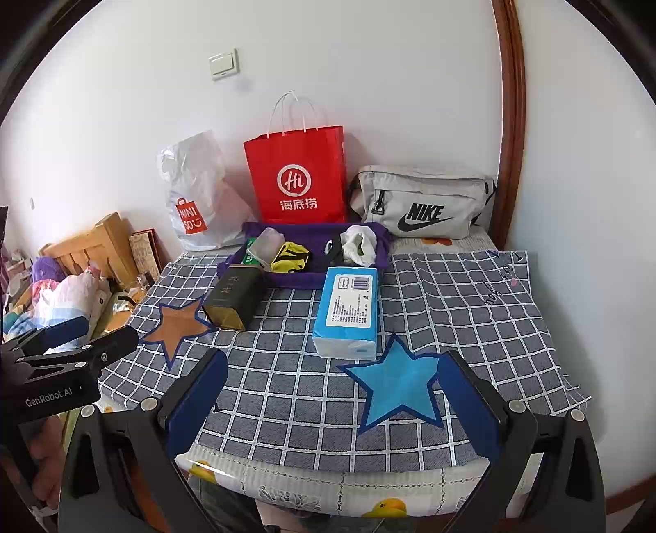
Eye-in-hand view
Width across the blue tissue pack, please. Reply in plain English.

I'd say 88 mm.

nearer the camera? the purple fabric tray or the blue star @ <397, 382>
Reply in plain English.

It's the blue star.

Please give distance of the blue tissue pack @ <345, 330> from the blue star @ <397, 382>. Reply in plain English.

Straight line: 106 mm.

